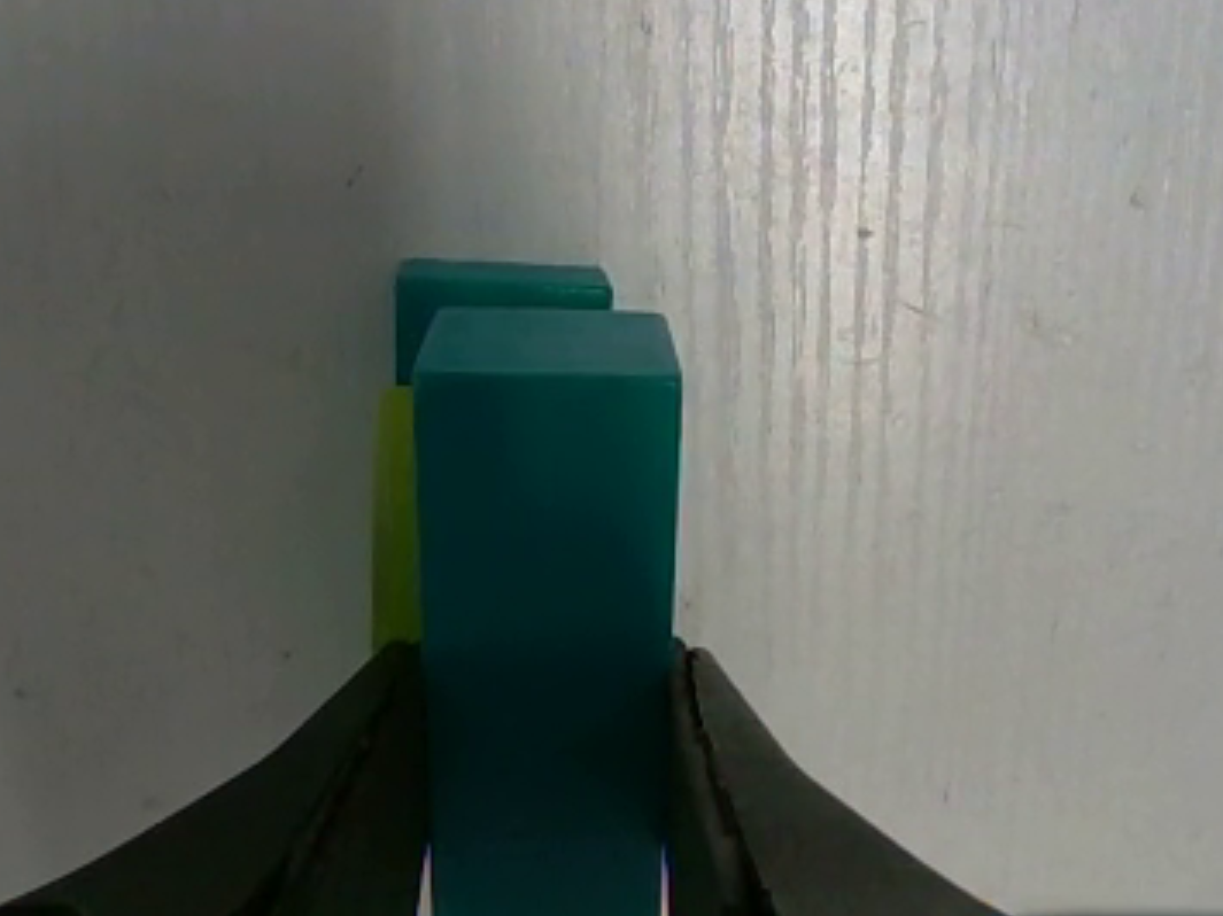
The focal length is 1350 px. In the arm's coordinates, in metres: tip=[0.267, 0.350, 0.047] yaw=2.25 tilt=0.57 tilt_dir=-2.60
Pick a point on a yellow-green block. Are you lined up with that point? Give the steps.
Yellow-green block: at (387, 525)
Going straight down, the gripper lands at: (550, 676)
Error right in the picture ≈ -0.018 m
Error up in the picture ≈ 0.012 m
Picture right, in the arm's axes = (cos(yaw), sin(yaw)) = (cos(2.25), sin(2.25)) = (-0.628, 0.778)
Picture up, in the arm's axes = (-sin(yaw), cos(yaw)) = (-0.778, -0.628)
Move = error right * picture right + error up * picture up = -0.018 * (-0.628, 0.778) + 0.012 * (-0.778, -0.628) = (0.002, -0.022) m
Goal = tip + move = (0.267, 0.350) + (0.002, -0.022) = (0.269, 0.328) m
Distance to move = sqrt(0.002^2 + (-0.022)^2) = 0.022 m
Lined up (within 0.02 m)? 0.022 >= 0.02, so no
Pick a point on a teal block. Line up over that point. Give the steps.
Teal block: at (549, 411)
Going straight down, the gripper lands at: (550, 676)
Error right in the picture ≈ -0.001 m
Error up in the picture ≈ 0.033 m
Picture right, in the arm's axes = (cos(yaw), sin(yaw)) = (cos(2.25), sin(2.25)) = (-0.628, 0.778)
Picture up, in the arm's axes = (-sin(yaw), cos(yaw)) = (-0.778, -0.628)
Move = error right * picture right + error up * picture up = -0.001 * (-0.628, 0.778) + 0.033 * (-0.778, -0.628) = (-0.025, -0.022) m
Goal = tip + move = (0.267, 0.350) + (-0.025, -0.022) = (0.242, 0.328) m
Distance to move = sqrt((-0.025)^2 + (-0.022)^2) = 0.033 m
Lined up to begin with (within 0.02 m)? 0.033 >= 0.02, so no
